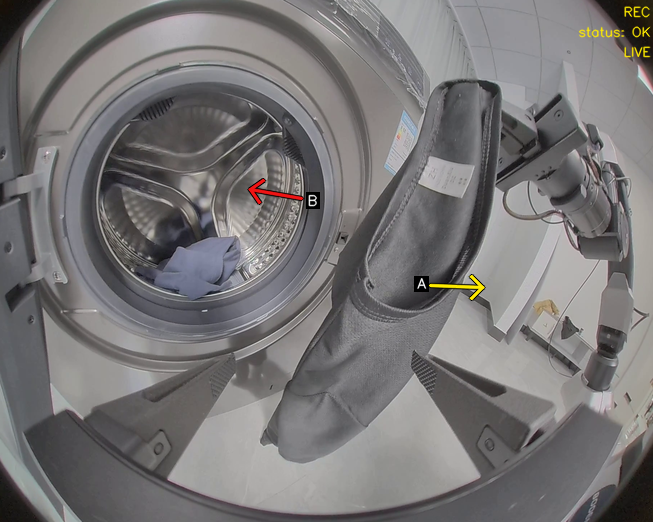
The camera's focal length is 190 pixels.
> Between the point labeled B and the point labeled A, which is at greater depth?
point labeled A
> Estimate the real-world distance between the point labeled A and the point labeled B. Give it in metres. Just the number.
2.790
